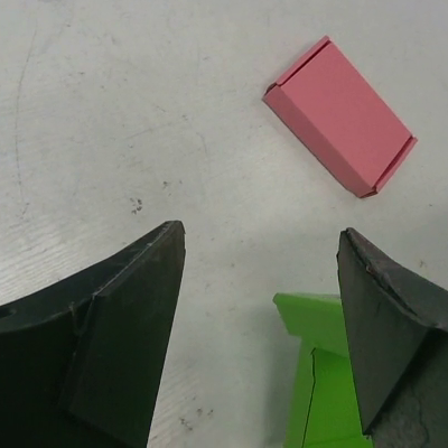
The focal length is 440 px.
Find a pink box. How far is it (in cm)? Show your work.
Pixel: (325, 101)
Edges: (292, 65), (392, 174)
Apparent size = √((392 − 292)² + (174 − 65)²) = 148 px
Real size ≈ 13.0 cm
Distance = focal length × real size / apparent size = 440 × 13.0 / 148 = 38.6 cm
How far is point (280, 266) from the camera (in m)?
0.351
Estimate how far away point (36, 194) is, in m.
0.290
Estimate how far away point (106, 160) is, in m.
0.315
